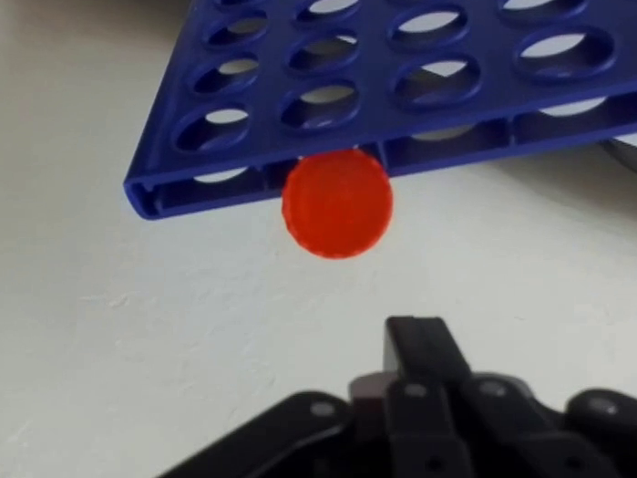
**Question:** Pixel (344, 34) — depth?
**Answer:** 0.231 m.

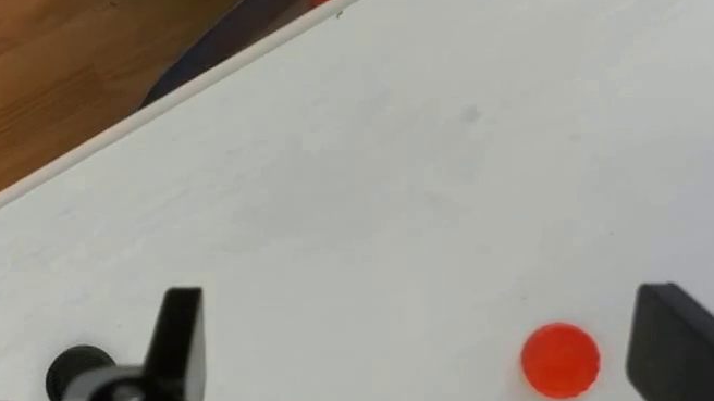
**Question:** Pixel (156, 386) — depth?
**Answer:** 0.117 m.

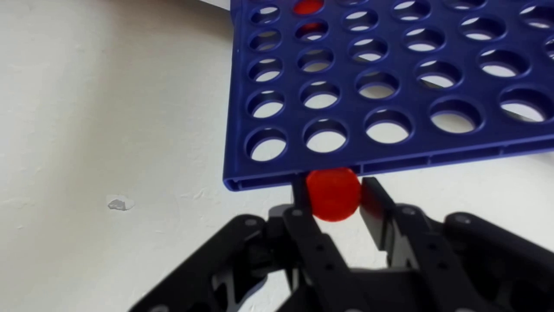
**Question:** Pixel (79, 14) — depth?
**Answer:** 0.337 m.

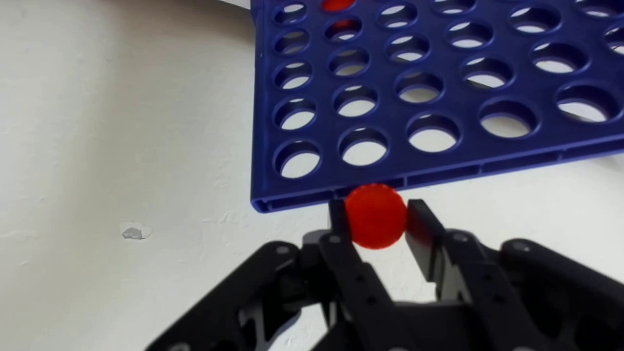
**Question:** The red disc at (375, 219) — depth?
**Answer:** 0.162 m.

